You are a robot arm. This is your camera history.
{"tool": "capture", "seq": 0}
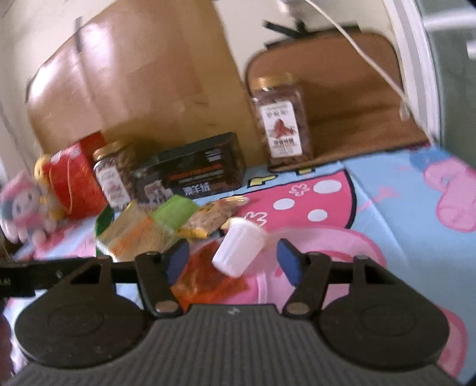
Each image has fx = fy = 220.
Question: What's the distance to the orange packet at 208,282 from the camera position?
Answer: 19 cm

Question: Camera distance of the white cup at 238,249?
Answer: 19 cm

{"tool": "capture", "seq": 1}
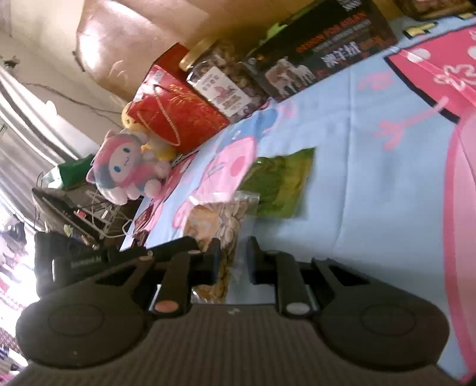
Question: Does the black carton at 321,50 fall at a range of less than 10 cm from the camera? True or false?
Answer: False

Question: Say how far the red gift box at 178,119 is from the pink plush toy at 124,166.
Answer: 18 cm

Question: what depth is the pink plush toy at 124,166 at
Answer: 50 cm

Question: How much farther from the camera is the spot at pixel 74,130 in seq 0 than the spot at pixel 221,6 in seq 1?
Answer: 23 cm

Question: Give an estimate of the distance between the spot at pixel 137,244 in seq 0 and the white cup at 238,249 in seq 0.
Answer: 12 cm

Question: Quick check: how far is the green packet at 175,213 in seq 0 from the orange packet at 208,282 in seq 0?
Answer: 15 cm

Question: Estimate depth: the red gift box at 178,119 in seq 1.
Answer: 46 cm

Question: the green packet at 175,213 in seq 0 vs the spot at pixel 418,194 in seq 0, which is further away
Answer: The green packet at 175,213 in seq 0

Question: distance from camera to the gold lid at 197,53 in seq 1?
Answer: 31 cm

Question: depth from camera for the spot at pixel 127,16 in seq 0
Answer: 38 cm

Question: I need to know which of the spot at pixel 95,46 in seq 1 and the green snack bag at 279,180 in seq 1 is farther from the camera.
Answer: The spot at pixel 95,46 in seq 1

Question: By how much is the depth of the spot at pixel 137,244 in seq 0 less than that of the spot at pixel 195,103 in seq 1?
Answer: 17 cm

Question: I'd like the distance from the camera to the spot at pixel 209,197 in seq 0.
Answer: 38 cm

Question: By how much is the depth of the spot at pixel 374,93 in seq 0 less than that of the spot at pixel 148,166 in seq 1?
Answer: 16 cm

